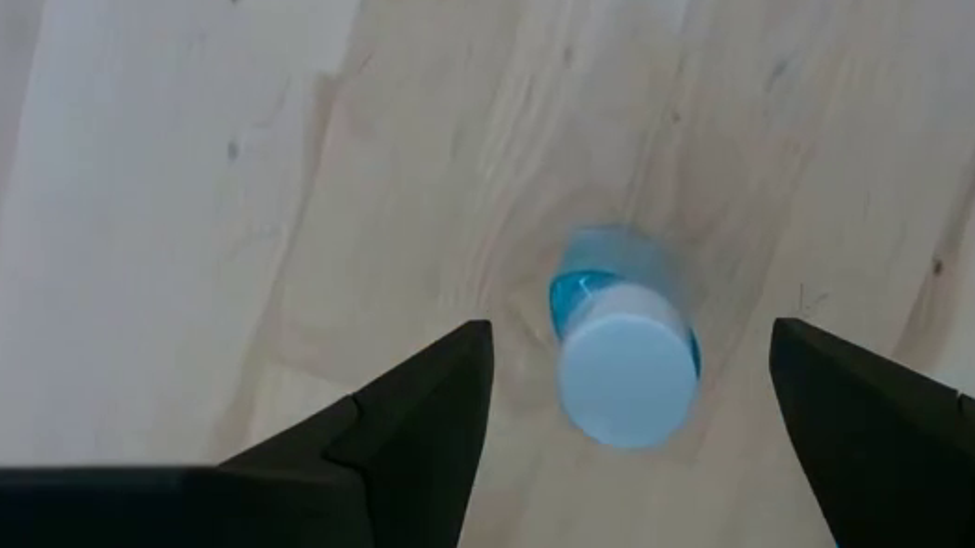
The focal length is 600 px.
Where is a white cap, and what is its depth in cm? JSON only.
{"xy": [628, 378], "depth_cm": 9.5}
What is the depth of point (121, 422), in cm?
18.2
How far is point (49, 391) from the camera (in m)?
0.181
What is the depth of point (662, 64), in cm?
17.2
